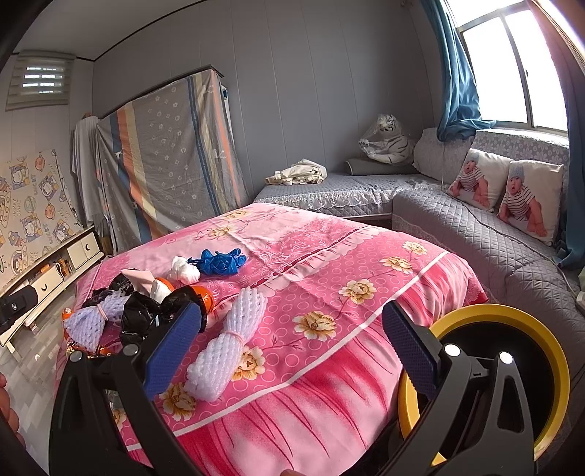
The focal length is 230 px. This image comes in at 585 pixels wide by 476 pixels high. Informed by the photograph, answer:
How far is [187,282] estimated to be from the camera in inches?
14.81

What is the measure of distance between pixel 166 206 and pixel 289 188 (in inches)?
47.15

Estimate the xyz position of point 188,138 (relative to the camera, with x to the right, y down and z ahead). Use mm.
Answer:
(-898, -856, 1657)

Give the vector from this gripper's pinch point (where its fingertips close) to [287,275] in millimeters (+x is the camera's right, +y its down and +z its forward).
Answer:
(-10, 25, 232)

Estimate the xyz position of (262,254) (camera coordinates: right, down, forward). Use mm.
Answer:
(-61, 33, 451)

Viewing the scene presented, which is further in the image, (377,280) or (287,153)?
(287,153)

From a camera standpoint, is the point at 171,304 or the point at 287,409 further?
the point at 171,304

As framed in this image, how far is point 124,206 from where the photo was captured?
6.115ft

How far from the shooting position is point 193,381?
0.445ft

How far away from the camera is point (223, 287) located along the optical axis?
0.36 metres

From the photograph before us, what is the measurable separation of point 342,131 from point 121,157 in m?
2.30

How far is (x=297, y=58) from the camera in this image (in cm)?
178.9

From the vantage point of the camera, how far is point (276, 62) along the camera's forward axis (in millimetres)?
1805

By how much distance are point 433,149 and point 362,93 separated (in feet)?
3.13

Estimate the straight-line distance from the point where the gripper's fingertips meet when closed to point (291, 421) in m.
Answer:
0.11

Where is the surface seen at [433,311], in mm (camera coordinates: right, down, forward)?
(197, 102, 257)

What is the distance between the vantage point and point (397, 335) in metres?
0.09

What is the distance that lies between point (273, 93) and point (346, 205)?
1.49m

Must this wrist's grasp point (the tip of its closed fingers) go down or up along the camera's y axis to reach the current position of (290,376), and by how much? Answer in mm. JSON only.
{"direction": "down", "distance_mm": 95}

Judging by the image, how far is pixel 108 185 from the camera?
5.823 feet

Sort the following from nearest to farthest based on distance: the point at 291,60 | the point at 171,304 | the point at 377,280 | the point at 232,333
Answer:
the point at 232,333 → the point at 171,304 → the point at 377,280 → the point at 291,60

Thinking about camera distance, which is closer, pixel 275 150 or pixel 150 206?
pixel 150 206

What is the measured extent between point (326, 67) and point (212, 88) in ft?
3.91

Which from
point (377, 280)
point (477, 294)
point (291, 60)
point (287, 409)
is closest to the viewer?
point (287, 409)

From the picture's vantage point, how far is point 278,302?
0.30m

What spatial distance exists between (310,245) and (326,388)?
316 millimetres

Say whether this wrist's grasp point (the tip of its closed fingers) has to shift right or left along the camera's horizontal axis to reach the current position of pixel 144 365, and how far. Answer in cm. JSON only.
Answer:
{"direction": "left", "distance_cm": 5.3}
